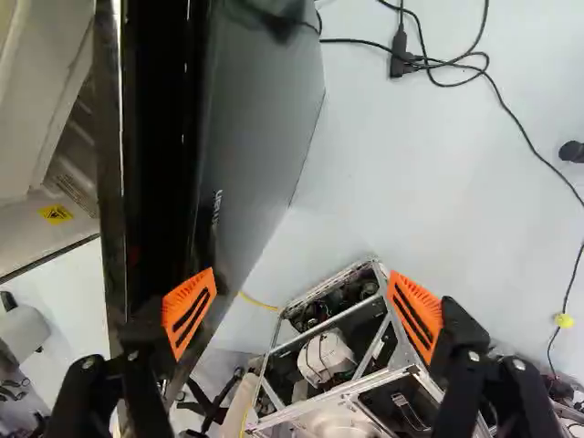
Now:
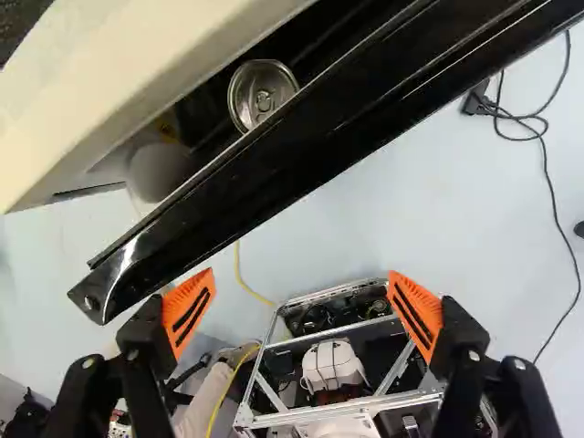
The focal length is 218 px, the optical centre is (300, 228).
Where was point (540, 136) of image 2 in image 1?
[483, 71]
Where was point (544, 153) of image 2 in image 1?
[493, 86]
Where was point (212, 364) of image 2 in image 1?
[244, 376]
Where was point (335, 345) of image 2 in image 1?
[322, 338]
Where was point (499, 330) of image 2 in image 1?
[513, 280]
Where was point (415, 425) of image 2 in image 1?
[406, 402]
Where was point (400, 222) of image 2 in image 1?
[369, 201]
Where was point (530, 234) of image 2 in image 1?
[510, 173]
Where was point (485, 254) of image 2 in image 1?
[468, 207]
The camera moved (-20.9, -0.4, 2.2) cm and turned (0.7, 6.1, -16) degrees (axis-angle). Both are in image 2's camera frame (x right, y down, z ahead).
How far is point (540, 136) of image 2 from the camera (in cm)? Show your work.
Match in image 1: (483, 71)
Lens distortion: too large to triangulate
Depth by eye ≈ 74.7 cm
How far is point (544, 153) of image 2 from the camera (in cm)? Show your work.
Match in image 1: (493, 86)
Lens distortion: too large to triangulate
Depth by eye ≈ 76.4 cm
